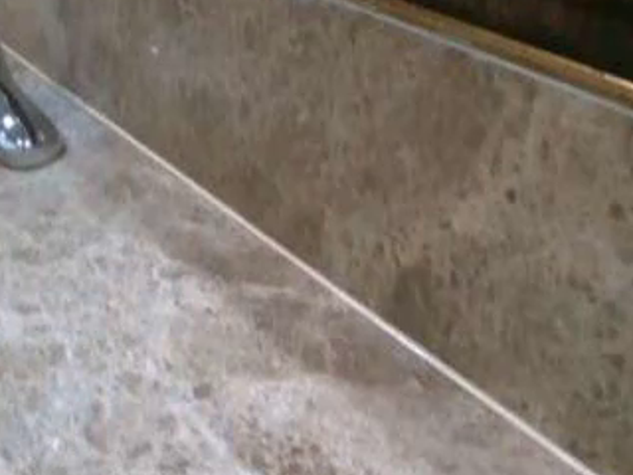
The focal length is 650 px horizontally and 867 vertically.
Point 628,406 sits 25 centimeters from the camera.
Point 351,236 sits 36 centimeters from the camera.
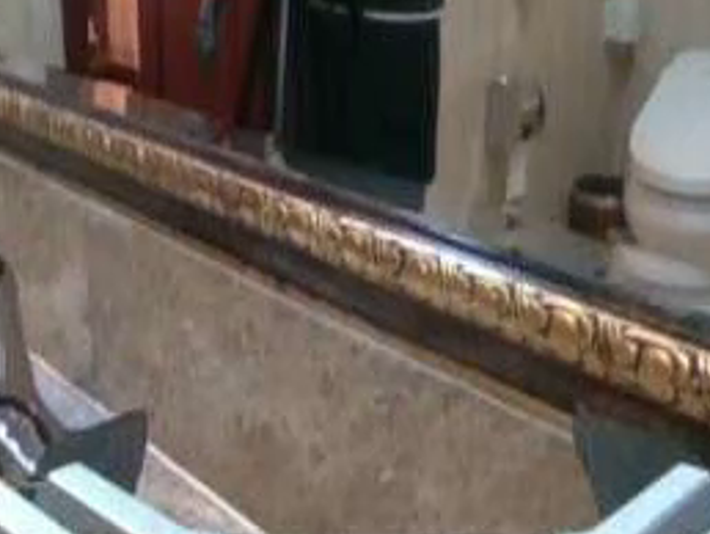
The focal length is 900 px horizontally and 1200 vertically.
Point 612,9 sits 290 centimeters from the camera.
Point 136,163 sits 58 centimeters from the camera.
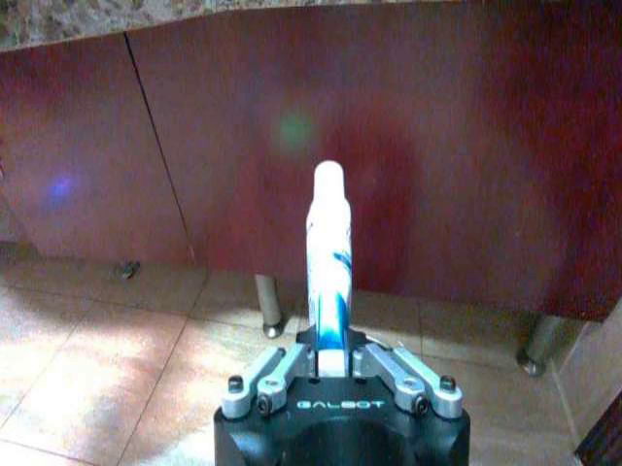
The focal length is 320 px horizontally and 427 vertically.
Point 534,302 sits 53 centimeters from the camera.
Point 219,132 sits 51 centimeters from the camera.
